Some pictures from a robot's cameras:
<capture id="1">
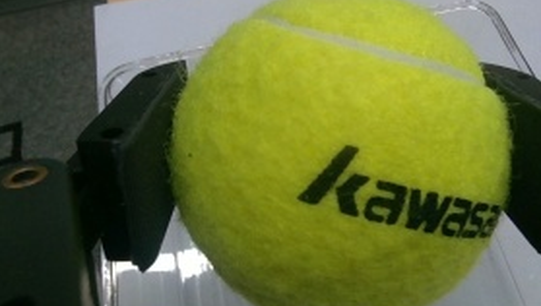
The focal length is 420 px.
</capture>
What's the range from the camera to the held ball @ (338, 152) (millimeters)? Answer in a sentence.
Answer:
In camera coordinates, the held ball @ (338, 152) has a depth of 67 millimetres.
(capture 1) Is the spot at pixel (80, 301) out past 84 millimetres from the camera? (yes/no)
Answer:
no
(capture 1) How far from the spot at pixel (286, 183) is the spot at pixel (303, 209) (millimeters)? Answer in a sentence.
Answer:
From the spot at pixel (303, 209) to the spot at pixel (286, 183) it is 5 millimetres.
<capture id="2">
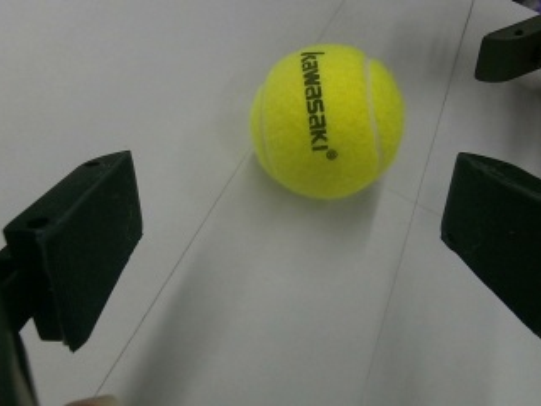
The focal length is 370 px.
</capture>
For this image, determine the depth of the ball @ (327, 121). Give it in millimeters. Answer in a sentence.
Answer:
The ball @ (327, 121) has a depth from the camera of 135 millimetres.
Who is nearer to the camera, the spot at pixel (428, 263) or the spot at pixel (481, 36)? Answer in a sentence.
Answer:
Of the two, the spot at pixel (428, 263) and the spot at pixel (481, 36), the one nearest the camera is the spot at pixel (428, 263).
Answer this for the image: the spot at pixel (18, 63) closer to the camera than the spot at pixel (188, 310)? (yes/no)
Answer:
no
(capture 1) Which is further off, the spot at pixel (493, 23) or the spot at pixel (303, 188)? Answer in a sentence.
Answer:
Of the spot at pixel (493, 23) and the spot at pixel (303, 188), the camera is farther from the spot at pixel (493, 23).
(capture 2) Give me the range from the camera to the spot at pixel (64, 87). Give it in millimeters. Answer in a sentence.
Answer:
Seen from the camera, the spot at pixel (64, 87) lies at a depth of 183 millimetres.
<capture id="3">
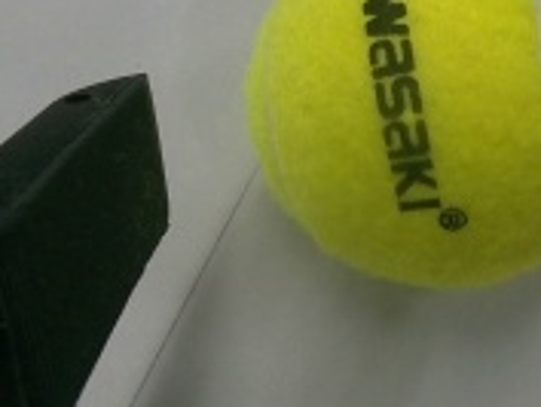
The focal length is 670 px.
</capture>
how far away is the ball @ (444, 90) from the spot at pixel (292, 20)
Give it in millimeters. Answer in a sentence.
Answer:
The straight-line distance between the spot at pixel (292, 20) and the ball @ (444, 90) is 27 millimetres.
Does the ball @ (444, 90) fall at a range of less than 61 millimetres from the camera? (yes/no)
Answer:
no
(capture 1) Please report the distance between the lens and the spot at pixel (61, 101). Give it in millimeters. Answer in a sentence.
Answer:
The spot at pixel (61, 101) has a depth from the camera of 1050 millimetres.
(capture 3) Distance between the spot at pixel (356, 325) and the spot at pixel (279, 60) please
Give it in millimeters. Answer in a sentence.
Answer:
A straight line from the spot at pixel (356, 325) to the spot at pixel (279, 60) would be 60 millimetres long.
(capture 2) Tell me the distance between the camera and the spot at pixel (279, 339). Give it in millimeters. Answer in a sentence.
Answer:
From the lens, the spot at pixel (279, 339) is about 150 millimetres away.
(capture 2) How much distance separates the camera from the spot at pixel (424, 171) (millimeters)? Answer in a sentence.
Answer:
Along the camera's viewing axis, the spot at pixel (424, 171) is 212 millimetres out.
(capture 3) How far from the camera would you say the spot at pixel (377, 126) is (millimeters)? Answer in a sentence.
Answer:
The estimated depth of the spot at pixel (377, 126) from the camera is 88 millimetres.
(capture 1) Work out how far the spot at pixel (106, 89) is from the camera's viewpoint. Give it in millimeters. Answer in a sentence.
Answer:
The distance between the lens and the spot at pixel (106, 89) is 165 millimetres.
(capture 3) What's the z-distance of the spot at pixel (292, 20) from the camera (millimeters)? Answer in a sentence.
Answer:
Along the camera's viewing axis, the spot at pixel (292, 20) is 97 millimetres out.
